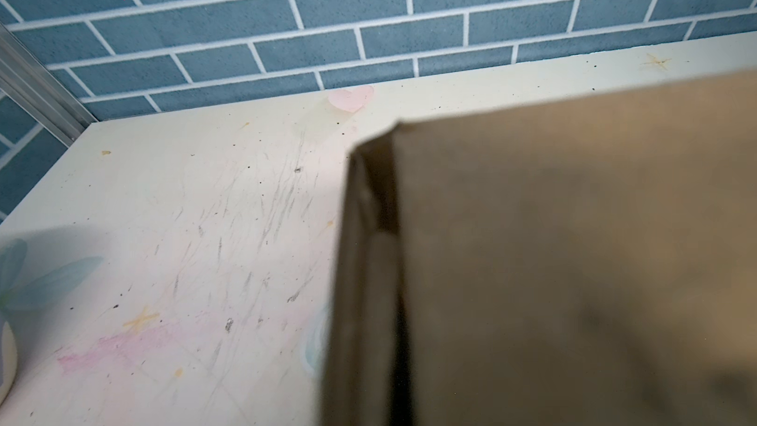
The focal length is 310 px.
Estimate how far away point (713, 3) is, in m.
0.37
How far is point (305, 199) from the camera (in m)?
0.27
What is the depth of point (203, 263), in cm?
23.9
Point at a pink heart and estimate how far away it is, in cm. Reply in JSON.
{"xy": [347, 101], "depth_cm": 35.1}
